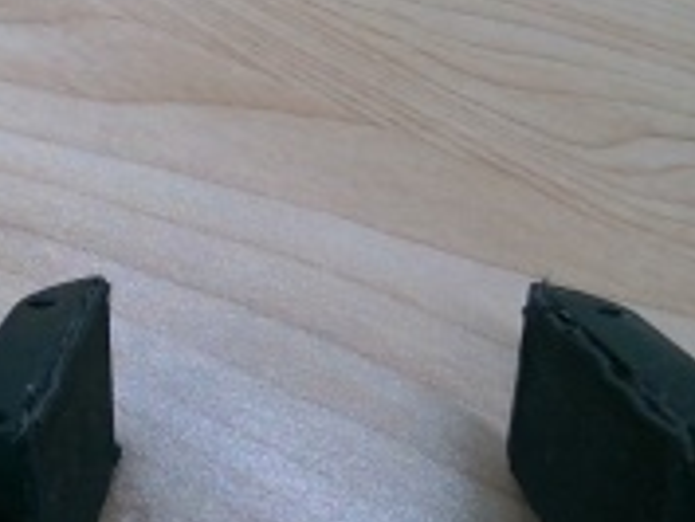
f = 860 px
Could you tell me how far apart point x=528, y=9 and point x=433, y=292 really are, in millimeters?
75 millimeters
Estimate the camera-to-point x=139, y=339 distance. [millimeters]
114 millimeters
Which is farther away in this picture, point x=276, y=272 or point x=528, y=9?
Point x=528, y=9
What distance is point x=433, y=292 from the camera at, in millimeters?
125 millimeters
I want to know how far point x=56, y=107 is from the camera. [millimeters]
143 millimeters
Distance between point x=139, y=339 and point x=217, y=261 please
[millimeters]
18 millimeters
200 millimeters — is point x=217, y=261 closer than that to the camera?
Yep
